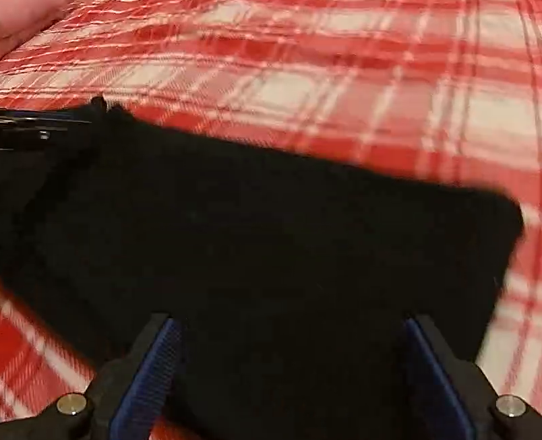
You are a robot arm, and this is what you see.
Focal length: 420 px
[request] Is distance camera to point (x=236, y=98) smaller than 10 centimeters?
1: No
2: Yes
[reply] 1: No
[request] please estimate depth for point (x=244, y=132)
1: 8.3 centimeters
2: 28.5 centimeters
3: 18.9 centimeters
4: 12.6 centimeters
[reply] 2: 28.5 centimeters
[request] how far is point (x=244, y=132) from point (x=236, y=98) in real life
1: 5.2 centimeters
2: 23.4 centimeters
3: 49.7 centimeters
4: 11.0 centimeters
[reply] 1: 5.2 centimeters
[request] Could you estimate how far point (x=364, y=46) is from the camera?
1: 34.1 centimeters
2: 61.9 centimeters
[reply] 1: 34.1 centimeters
[request] Is point (x=468, y=348) farther from the camera than point (x=303, y=114)?
1: Yes
2: No
[reply] 2: No
